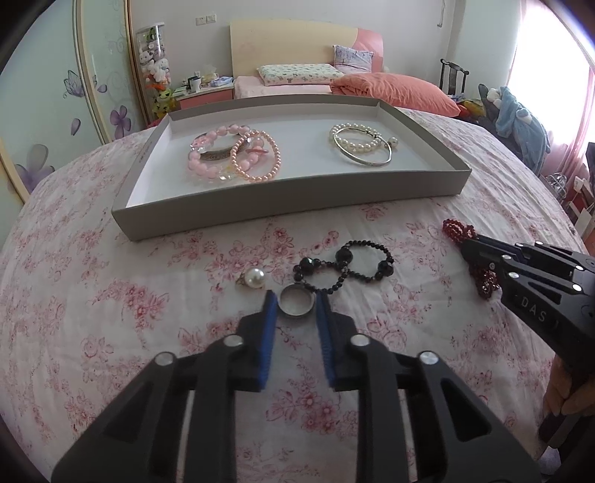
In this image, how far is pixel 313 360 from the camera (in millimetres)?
109

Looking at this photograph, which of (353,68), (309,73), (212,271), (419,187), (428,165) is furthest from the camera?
(353,68)

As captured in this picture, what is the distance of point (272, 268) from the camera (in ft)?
0.471

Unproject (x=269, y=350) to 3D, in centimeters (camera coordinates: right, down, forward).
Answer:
(-1.1, 4.3, 8.3)

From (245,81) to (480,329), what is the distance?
1.984 m

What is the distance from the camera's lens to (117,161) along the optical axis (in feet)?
0.769

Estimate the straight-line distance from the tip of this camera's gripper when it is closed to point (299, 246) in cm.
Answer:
4.1

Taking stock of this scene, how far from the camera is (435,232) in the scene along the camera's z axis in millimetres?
168

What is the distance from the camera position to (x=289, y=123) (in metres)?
0.274

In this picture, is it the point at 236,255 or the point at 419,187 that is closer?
the point at 236,255

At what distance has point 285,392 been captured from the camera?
0.320 ft

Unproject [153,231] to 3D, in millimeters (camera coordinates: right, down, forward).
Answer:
(-108, -8, 147)

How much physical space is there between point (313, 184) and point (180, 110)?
0.244 m

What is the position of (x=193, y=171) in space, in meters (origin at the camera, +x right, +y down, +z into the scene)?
(-0.098, -0.068, 0.194)

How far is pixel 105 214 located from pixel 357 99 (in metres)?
0.368

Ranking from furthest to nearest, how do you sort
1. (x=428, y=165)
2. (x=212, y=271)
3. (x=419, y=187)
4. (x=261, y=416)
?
(x=428, y=165) > (x=419, y=187) > (x=212, y=271) > (x=261, y=416)

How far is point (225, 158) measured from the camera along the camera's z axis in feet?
0.717

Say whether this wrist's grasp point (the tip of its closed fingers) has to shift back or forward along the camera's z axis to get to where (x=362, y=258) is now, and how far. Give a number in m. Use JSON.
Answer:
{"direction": "forward", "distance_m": 0.019}

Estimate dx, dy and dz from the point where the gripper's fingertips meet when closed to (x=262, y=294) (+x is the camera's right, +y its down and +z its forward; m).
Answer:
(-0.020, -0.004, 0.002)

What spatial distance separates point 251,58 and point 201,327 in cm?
214.9

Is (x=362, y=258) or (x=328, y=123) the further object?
(x=328, y=123)

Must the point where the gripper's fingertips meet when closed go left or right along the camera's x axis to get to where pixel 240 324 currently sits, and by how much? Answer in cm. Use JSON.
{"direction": "left", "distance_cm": 2.4}

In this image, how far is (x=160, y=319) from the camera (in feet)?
0.381

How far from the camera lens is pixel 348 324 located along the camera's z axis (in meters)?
0.091

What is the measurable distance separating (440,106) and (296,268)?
1438 millimetres

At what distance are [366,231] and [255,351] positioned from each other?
12.1 cm

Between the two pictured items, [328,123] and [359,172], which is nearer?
[359,172]
